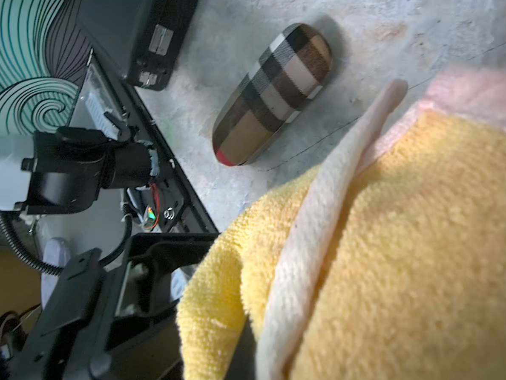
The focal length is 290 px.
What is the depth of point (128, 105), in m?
0.483
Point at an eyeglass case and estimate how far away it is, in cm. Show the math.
Pixel: (273, 95)
Endpoints: (217, 159), (322, 35)
Size in the image = sqrt((322 - 217)^2 + (159 - 35)^2) = 162 px
Actual size: about 16.2 cm
Distance from the camera = focal length * actual size / size in the image = 290 * 16.2 / 162 = 29.0 cm
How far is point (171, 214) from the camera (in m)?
0.409
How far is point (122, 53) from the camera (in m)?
0.389
